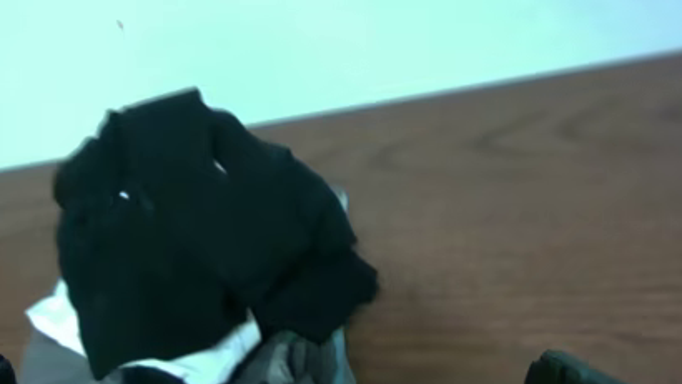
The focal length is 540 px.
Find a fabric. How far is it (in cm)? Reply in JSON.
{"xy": [200, 221], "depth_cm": 37.7}
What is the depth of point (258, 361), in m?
0.39
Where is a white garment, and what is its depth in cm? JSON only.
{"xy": [205, 369], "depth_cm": 35.4}
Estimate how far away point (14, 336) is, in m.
0.53
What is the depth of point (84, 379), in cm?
40.5
